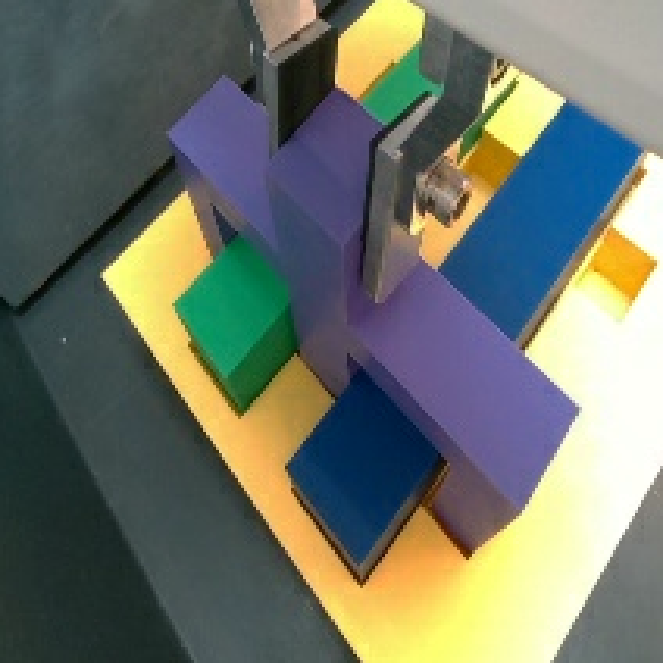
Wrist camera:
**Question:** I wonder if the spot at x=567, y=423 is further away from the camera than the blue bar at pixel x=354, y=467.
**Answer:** No

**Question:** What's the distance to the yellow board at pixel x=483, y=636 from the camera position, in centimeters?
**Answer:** 17.5

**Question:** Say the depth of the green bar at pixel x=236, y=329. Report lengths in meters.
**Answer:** 0.197

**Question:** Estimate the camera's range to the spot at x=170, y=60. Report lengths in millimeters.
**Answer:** 326

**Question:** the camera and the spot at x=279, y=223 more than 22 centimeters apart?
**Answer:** No

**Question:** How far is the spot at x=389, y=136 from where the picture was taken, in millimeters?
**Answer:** 117

